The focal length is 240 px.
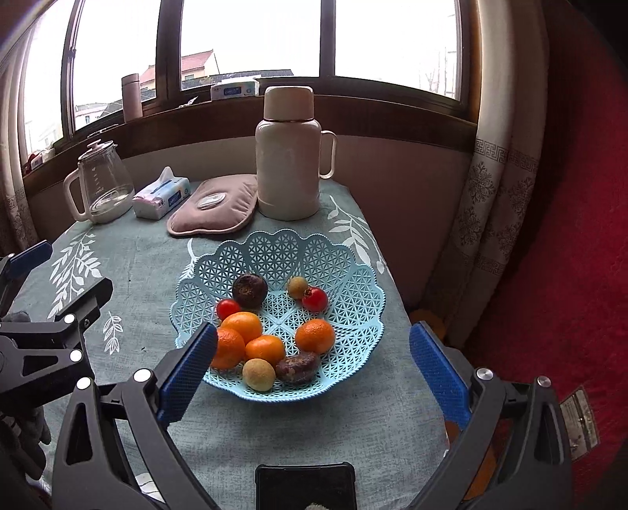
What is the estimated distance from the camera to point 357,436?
161 millimetres

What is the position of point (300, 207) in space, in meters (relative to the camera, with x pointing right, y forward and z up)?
(-0.021, 0.443, 0.093)

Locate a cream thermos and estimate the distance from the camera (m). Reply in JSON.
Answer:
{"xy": [289, 157], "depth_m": 0.385}

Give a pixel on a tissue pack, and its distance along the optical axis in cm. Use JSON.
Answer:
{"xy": [161, 198], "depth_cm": 43.9}

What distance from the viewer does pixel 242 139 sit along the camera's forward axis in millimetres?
595

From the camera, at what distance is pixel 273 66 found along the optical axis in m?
0.594

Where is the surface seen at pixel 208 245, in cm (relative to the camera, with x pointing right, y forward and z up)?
(-17.0, 37.1, 2.0)

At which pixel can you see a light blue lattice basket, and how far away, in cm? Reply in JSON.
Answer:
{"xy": [330, 255], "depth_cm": 30.1}

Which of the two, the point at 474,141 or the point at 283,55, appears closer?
the point at 283,55

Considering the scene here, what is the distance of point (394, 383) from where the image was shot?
203 mm

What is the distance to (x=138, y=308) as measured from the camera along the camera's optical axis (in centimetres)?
26.7

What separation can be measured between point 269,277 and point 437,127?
0.698m

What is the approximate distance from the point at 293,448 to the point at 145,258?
36.7 centimetres

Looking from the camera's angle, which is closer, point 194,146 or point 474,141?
point 194,146

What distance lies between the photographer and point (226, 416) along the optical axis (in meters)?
0.176

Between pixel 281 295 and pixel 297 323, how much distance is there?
0.048 meters

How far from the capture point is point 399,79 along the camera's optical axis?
2.032 ft

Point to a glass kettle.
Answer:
(102, 184)

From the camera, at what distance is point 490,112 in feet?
1.613

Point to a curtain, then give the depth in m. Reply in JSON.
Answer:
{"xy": [495, 204], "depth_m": 0.617}

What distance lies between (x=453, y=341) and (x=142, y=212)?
1239 mm

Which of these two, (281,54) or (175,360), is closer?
(175,360)
